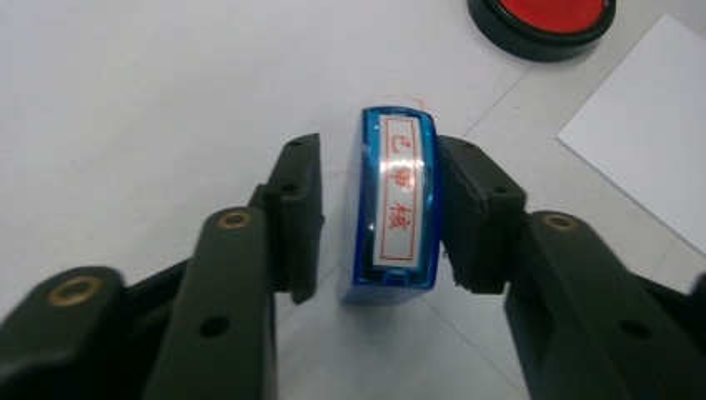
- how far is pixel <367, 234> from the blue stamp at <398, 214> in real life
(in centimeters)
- 1.1 centimeters
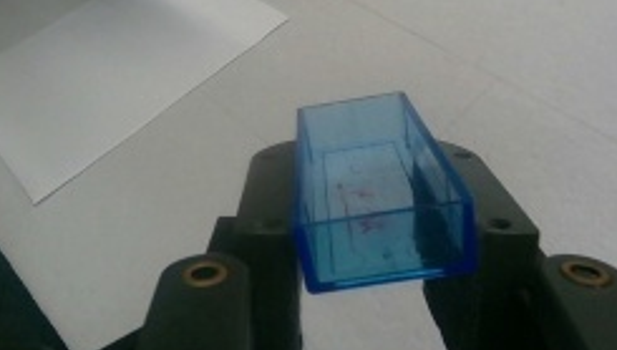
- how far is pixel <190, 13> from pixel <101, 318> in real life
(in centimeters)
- 16.6 centimeters
